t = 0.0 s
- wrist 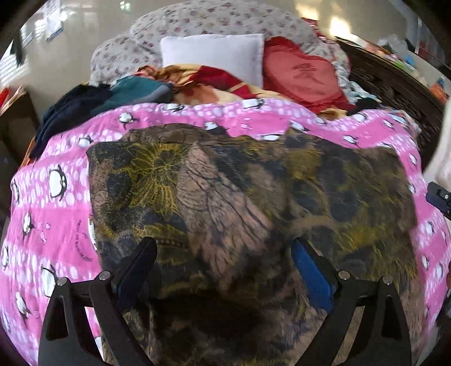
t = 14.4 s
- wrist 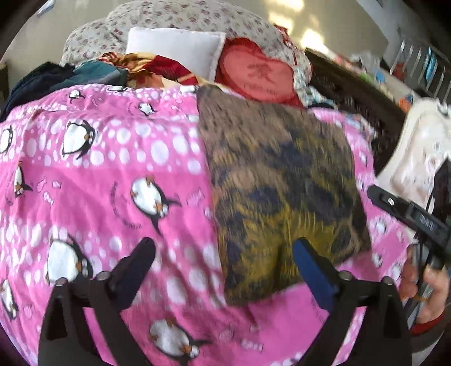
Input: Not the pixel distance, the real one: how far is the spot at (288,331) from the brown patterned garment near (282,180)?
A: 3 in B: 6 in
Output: B
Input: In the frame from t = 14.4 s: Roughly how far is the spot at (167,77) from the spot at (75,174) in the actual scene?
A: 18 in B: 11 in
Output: A
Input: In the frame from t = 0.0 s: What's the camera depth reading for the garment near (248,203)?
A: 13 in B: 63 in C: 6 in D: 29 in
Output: C
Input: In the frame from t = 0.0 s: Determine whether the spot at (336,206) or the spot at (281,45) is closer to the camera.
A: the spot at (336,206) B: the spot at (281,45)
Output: A
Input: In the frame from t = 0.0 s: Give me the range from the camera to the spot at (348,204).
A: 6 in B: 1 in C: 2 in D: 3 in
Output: A
